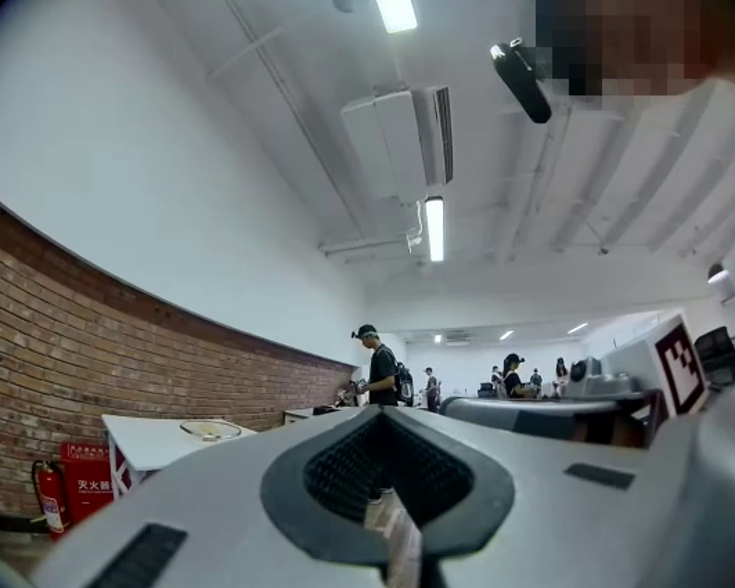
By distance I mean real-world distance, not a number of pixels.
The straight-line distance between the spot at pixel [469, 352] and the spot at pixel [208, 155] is 18.6 feet.
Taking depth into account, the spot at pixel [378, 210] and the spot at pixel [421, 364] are 12.3 feet apart.
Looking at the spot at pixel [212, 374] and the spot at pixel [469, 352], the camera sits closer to the spot at pixel [212, 374].
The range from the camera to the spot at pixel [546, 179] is 6.8 feet.
